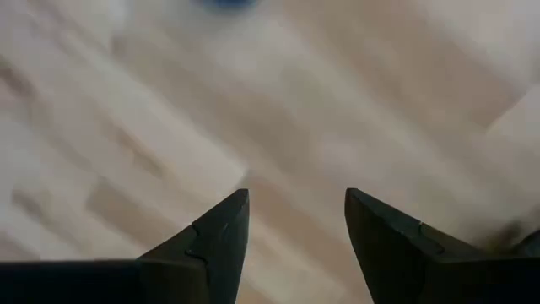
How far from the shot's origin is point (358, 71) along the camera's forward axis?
0.197 m

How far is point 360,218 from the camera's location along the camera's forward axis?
89mm

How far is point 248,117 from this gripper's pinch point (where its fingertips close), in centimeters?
11.8

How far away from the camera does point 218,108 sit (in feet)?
0.705

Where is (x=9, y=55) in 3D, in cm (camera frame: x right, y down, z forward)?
(-22.3, -8.1, 22.6)

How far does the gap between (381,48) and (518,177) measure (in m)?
0.144

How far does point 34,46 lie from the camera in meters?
0.222

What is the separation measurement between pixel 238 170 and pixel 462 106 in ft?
0.581

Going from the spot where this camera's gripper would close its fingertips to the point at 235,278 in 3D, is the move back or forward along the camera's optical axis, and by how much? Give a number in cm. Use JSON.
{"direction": "back", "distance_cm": 2.5}

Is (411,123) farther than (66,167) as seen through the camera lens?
No

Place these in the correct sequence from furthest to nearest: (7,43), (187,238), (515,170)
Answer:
(7,43) > (515,170) > (187,238)

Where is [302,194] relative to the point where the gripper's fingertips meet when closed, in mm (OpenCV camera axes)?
(12, 17, 119)

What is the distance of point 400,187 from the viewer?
0.216 m

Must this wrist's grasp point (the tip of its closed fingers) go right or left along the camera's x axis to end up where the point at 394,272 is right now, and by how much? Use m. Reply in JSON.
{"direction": "right", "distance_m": 0.021}

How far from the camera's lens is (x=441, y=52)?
188 millimetres

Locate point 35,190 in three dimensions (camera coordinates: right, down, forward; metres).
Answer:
(-0.234, 0.037, 0.261)

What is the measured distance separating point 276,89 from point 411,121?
0.341 ft

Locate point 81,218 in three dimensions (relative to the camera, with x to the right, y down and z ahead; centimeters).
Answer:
(-19.0, 6.5, 26.3)

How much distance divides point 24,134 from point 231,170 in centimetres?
19.5

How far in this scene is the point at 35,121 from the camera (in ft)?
0.788

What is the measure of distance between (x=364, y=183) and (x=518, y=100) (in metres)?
0.121

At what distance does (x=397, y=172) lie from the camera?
214 mm

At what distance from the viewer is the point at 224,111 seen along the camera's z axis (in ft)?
0.704

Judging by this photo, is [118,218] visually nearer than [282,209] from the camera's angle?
No

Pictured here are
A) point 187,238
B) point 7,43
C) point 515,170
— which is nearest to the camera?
point 187,238

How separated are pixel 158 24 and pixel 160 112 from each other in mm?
67
